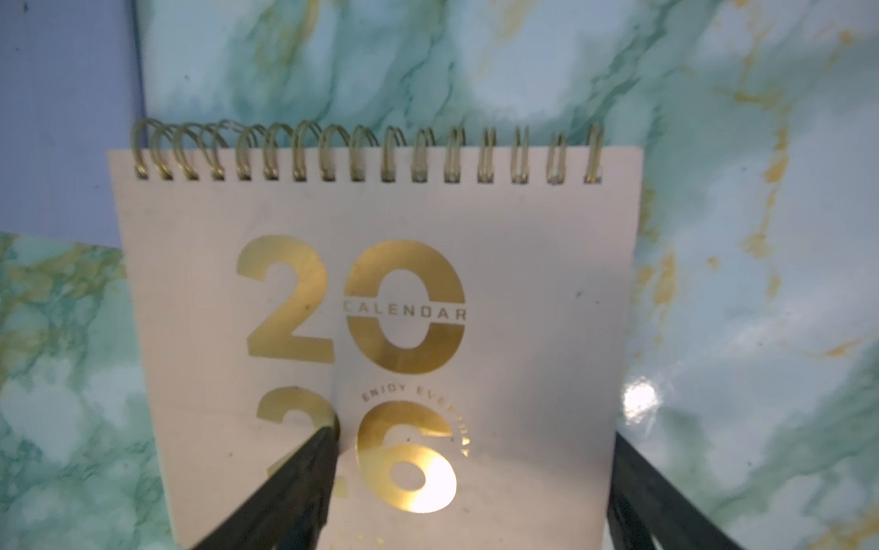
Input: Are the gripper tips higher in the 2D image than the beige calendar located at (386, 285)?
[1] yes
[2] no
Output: [2] no
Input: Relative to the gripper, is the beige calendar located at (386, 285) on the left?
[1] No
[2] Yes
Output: [2] Yes
